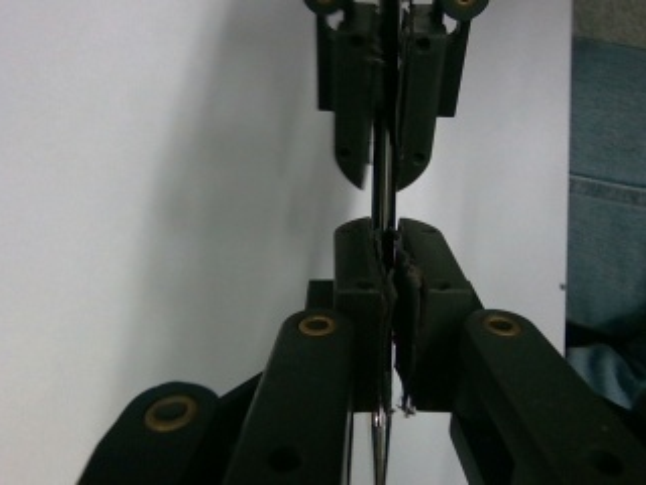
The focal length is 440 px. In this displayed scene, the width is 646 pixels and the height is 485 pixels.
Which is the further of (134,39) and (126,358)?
(134,39)

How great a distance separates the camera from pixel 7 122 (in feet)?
0.70

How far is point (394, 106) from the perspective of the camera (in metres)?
0.09

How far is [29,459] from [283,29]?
0.22 meters

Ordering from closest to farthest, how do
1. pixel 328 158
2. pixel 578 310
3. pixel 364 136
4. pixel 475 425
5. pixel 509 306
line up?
1. pixel 475 425
2. pixel 364 136
3. pixel 509 306
4. pixel 328 158
5. pixel 578 310

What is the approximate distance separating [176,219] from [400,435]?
0.13 meters

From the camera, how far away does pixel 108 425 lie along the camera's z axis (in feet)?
0.59

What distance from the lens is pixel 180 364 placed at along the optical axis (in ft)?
0.59

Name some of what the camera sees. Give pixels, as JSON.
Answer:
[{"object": "thin dark cable tie", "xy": [380, 182]}]

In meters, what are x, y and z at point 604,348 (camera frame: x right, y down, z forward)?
(0.212, 0.080, 0.318)

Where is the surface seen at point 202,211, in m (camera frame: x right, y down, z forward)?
(-0.052, -0.014, 0.195)

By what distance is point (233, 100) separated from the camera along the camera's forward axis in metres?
0.21

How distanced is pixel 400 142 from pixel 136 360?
14.7 centimetres

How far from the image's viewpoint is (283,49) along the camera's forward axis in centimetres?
21.0

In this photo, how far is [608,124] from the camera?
0.27 meters

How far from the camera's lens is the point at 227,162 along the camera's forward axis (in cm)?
19.9

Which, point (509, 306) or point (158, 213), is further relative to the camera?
point (158, 213)

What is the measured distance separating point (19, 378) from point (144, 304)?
2.33 inches
